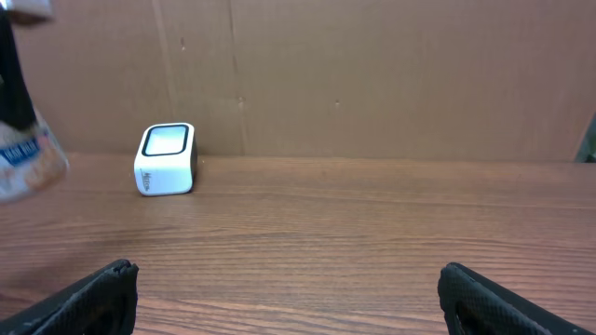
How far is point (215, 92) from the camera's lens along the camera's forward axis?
1.982 feet

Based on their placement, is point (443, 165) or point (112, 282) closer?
point (112, 282)

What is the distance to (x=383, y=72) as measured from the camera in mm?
552

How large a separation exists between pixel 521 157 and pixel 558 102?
115 millimetres

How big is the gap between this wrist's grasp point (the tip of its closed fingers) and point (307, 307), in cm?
23.1

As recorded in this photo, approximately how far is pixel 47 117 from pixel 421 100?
80.7cm

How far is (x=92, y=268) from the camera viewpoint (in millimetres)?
355

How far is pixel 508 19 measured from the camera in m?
0.494

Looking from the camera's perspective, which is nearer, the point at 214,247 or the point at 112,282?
the point at 112,282

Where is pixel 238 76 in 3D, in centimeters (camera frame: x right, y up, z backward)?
(-11.0, 17.4, -58.6)

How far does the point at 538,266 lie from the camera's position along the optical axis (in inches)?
13.52

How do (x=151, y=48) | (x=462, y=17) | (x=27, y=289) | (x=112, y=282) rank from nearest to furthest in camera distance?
(x=112, y=282) → (x=27, y=289) → (x=462, y=17) → (x=151, y=48)

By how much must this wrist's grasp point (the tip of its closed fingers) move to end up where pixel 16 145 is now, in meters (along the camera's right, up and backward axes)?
(-0.208, 0.050, -0.129)

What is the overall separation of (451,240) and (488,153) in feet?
1.002

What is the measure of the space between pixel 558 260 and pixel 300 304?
0.310m

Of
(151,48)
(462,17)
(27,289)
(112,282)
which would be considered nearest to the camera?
(112,282)

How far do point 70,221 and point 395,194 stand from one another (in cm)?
49.8

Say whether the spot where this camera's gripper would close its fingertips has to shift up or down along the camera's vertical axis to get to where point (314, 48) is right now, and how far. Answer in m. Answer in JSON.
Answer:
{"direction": "up", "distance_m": 0.249}

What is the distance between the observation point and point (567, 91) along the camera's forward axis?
532mm

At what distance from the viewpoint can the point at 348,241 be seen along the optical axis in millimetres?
390

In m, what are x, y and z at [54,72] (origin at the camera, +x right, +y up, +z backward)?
(-0.504, 0.197, -0.626)

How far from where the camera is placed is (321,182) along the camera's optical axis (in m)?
0.534

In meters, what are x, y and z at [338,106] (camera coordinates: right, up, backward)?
(0.084, 0.116, -0.589)

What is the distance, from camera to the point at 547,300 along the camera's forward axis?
0.989 ft

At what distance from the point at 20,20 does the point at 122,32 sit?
35.2 cm

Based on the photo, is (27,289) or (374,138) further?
(374,138)

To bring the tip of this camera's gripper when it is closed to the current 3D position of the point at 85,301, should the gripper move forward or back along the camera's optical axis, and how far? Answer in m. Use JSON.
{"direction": "back", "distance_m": 0.023}
